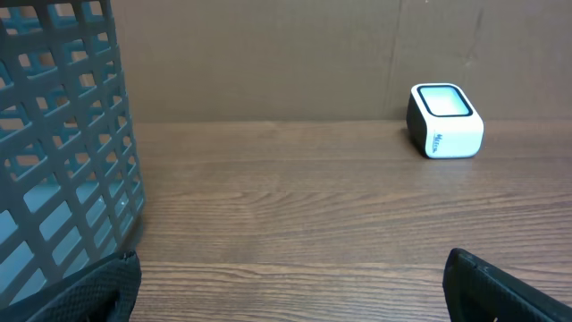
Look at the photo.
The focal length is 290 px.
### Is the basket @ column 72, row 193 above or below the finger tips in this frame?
Above

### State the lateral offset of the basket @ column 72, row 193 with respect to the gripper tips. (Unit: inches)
Left: 6in

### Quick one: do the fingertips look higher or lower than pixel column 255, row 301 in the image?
Higher

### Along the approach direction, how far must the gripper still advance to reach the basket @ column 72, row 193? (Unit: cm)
10cm

